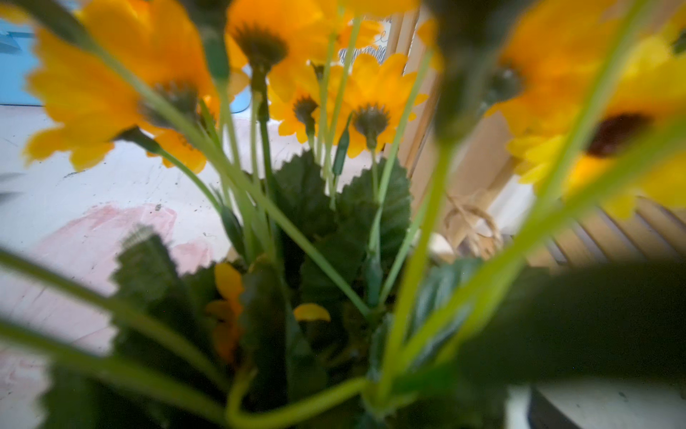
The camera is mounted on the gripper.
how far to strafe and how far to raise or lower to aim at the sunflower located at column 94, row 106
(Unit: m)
0.077 meters left, then 0.081 meters up.
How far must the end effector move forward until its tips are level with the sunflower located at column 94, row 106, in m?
0.019 meters.
